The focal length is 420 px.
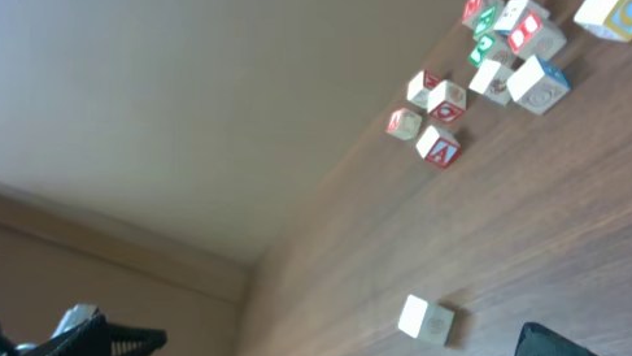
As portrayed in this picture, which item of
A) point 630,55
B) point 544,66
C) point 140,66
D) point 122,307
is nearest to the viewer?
point 630,55

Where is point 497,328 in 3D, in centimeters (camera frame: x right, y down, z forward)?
(13.2, 10.9, 30.3)

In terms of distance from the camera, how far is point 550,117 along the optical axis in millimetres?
337

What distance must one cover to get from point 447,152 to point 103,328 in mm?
396

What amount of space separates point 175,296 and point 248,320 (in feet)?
0.77

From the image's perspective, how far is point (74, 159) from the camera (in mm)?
893

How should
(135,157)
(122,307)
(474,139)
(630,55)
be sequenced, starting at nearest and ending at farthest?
(630,55)
(474,139)
(135,157)
(122,307)

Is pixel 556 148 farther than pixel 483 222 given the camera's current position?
No

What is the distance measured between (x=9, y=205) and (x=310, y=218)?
79.4 centimetres

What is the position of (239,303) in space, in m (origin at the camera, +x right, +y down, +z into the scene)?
(-0.199, 0.325, 1.084)

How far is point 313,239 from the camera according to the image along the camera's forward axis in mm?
753

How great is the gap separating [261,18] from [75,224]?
0.80m

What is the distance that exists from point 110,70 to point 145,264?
0.55 metres

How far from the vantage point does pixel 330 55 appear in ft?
2.07

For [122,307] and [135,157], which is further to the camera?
[122,307]

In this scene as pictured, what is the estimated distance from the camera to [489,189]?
37.0cm

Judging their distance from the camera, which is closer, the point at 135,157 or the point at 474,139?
the point at 474,139

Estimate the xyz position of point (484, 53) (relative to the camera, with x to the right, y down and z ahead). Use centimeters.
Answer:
(16.3, -12.0, 41.0)

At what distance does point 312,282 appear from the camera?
2.220 ft

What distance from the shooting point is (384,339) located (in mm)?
426

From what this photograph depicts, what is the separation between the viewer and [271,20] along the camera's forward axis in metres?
0.60

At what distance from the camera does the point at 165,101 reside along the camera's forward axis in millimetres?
739

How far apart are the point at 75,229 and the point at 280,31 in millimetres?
798
